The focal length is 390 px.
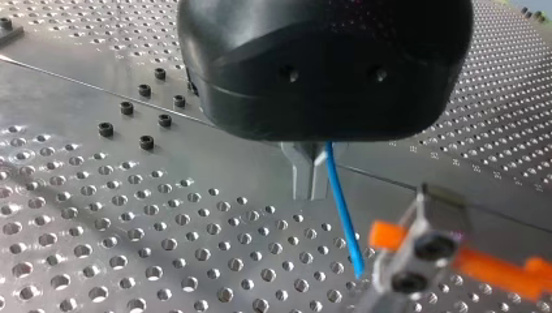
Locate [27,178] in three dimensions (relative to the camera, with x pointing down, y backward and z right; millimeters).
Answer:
(6, -242, -154)

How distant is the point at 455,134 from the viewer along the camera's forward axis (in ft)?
1.31

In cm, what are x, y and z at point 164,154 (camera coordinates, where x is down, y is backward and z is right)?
(-1.0, -28.5, -8.3)

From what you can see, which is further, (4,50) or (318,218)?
(4,50)

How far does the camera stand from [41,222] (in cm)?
22.4

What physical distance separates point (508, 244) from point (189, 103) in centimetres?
27.6

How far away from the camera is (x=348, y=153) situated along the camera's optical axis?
34.0 centimetres

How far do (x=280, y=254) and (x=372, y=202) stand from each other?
95 millimetres

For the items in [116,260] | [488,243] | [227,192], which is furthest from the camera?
[488,243]

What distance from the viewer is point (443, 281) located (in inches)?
10.20

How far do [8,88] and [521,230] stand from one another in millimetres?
410

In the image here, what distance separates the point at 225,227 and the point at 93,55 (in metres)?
0.22

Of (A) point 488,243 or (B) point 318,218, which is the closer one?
(B) point 318,218

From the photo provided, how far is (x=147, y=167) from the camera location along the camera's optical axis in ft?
0.89

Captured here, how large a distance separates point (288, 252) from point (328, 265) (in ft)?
0.09

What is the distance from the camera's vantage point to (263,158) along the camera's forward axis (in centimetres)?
30.9

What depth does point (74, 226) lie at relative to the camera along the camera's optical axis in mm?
224

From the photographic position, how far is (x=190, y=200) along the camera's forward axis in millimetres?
262

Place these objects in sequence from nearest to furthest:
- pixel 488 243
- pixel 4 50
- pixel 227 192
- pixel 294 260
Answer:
pixel 294 260 < pixel 227 192 < pixel 488 243 < pixel 4 50

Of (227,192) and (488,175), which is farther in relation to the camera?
(488,175)

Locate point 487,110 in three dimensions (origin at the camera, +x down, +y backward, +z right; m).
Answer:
(-0.067, -0.457, 0.238)

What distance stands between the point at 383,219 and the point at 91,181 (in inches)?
7.90

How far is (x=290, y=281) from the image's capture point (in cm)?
23.1
